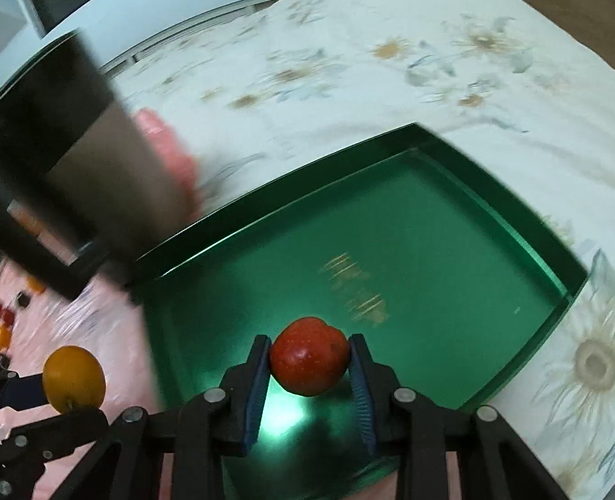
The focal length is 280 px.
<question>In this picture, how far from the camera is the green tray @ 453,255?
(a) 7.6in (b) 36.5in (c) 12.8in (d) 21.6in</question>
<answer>a</answer>
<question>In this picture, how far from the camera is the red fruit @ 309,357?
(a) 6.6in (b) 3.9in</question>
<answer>b</answer>
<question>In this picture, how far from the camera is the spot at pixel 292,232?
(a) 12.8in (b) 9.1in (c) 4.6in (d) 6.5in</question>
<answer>b</answer>
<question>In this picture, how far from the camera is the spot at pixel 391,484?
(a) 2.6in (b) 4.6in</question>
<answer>b</answer>
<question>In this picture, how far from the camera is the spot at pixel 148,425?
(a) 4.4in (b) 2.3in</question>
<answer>b</answer>
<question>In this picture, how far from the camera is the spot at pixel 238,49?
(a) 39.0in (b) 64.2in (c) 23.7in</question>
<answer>c</answer>
